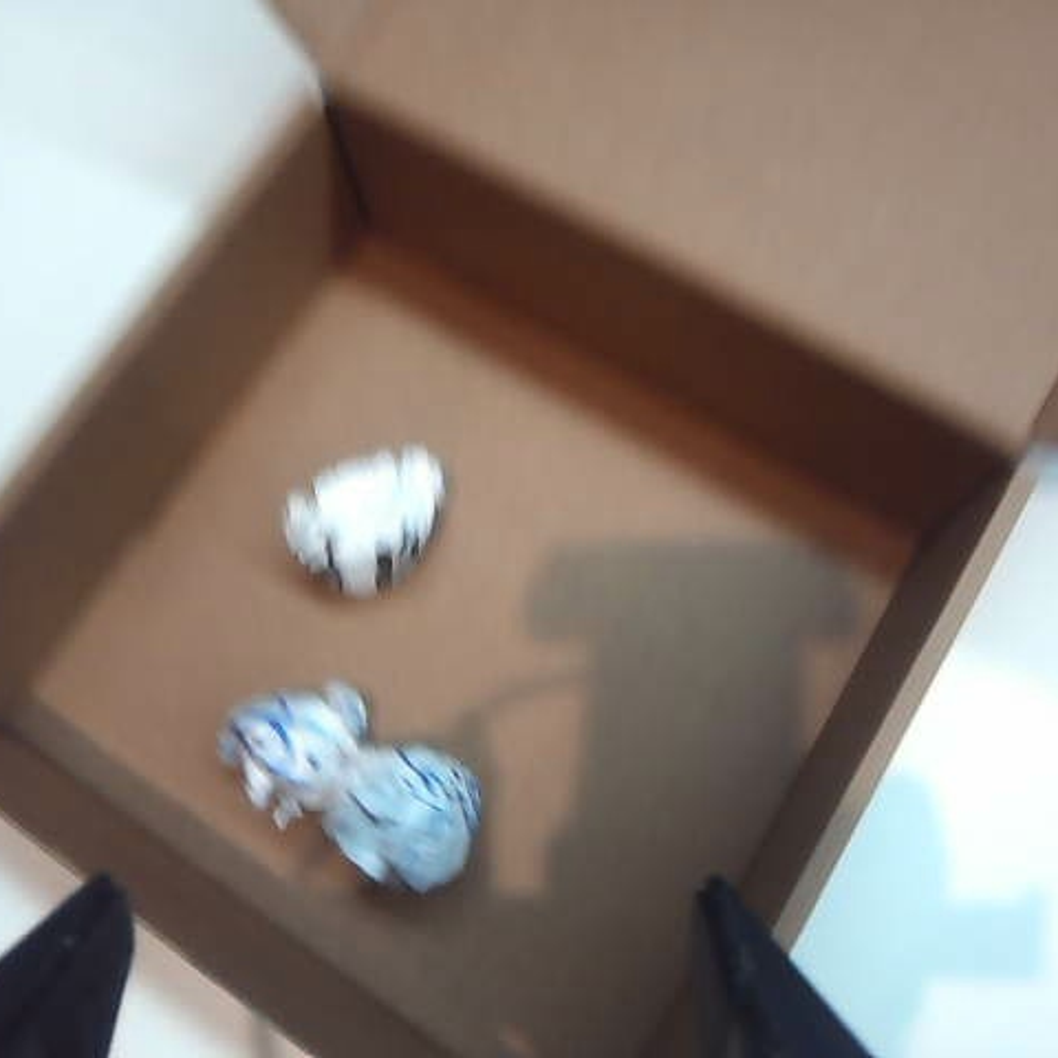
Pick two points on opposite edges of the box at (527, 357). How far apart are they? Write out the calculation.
Real size ≈ 20.7 cm
Edge pixels: (269, 157), (933, 671)
Size in pixels = √((933 − 269)² + (671 − 157)²) = 840 px
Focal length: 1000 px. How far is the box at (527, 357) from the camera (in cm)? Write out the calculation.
Depth = focal length × real size / size in pixels = 1000 × 20.7 / 840 = 24.6 cm
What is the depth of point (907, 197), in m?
0.243
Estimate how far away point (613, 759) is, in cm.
27.0
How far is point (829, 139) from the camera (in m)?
0.248
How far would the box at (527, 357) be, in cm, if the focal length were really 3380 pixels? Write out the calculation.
Depth = focal length × real size / size in pixels = 3380 × 20.7 / 840 = 83.3 cm
